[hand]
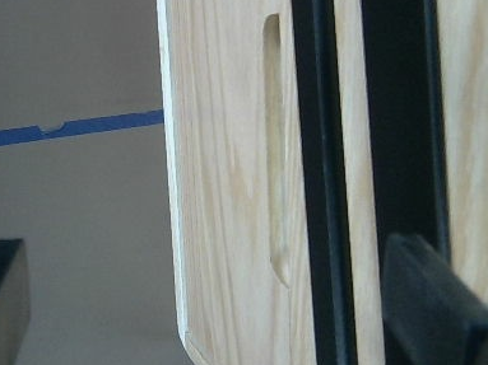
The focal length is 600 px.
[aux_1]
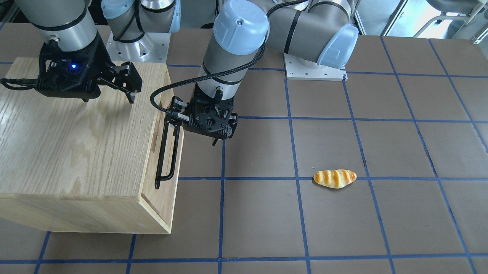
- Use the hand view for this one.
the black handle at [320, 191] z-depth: 17.2cm.
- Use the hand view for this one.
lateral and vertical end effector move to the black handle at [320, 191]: 3.4cm to the right and 1.3cm up.
